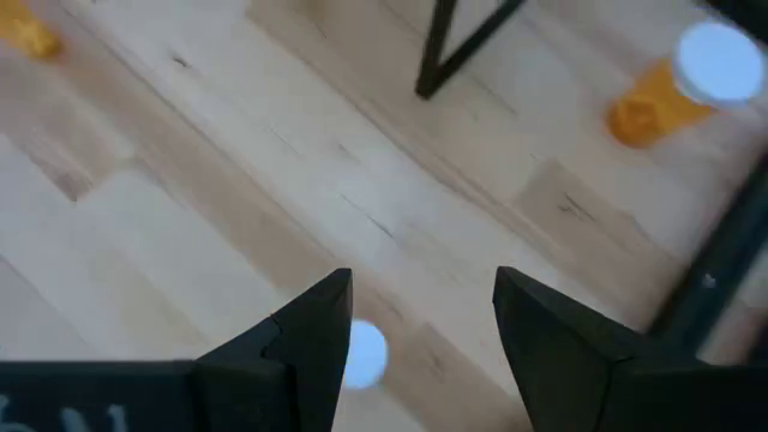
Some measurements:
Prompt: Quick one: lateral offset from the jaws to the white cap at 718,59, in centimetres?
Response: 15.9 centimetres right

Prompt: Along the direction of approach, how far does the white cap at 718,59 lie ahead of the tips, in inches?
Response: 4.7 inches

